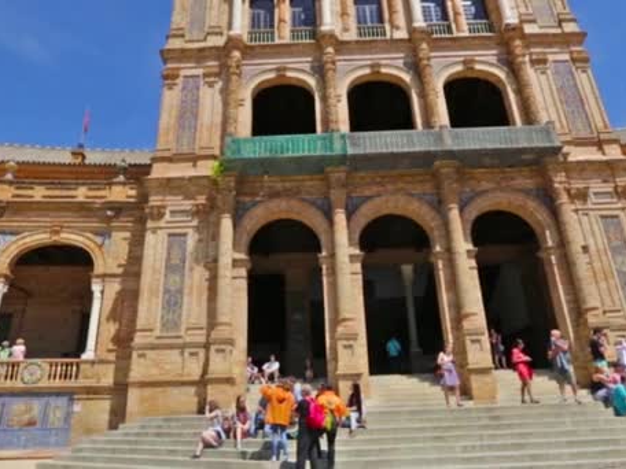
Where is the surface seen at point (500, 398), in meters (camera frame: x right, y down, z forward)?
(4.87, 4.27, 12.59)

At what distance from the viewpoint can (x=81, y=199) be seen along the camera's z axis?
54.8 ft

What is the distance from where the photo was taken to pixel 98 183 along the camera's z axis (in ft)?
56.1

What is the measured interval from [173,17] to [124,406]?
50.9 ft

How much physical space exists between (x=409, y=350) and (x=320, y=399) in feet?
37.2

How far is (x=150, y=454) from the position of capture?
34.0 ft

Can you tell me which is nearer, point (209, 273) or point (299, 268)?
point (209, 273)

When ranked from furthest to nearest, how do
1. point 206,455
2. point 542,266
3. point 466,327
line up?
point 542,266 > point 466,327 > point 206,455

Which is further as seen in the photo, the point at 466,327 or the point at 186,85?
the point at 186,85

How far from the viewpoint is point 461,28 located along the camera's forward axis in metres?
19.7

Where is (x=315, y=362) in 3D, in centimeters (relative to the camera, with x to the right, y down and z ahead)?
(7, 480, 1791)

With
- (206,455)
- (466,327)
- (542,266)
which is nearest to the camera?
(206,455)

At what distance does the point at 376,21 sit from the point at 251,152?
9.64 metres

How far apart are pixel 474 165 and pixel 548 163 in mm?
2286

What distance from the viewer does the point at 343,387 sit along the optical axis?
12694 mm

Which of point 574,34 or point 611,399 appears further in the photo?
point 574,34

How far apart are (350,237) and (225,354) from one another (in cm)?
514

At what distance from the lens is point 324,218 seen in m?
15.3

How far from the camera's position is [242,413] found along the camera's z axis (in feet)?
32.1

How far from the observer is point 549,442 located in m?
8.70

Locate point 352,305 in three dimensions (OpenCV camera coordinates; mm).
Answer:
(1135, 2067, 14014)

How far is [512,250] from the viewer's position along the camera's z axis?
18496 millimetres

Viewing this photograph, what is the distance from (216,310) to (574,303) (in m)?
10.5
